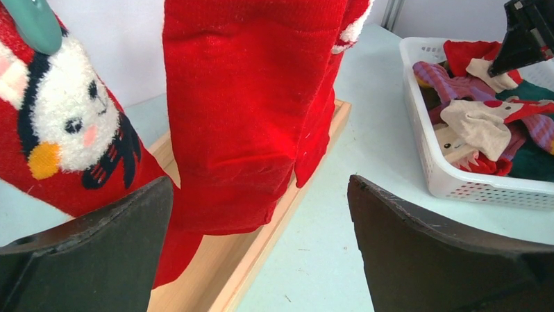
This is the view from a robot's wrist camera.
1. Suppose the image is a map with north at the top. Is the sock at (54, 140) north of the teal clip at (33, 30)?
no
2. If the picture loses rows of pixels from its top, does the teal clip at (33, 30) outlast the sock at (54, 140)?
no
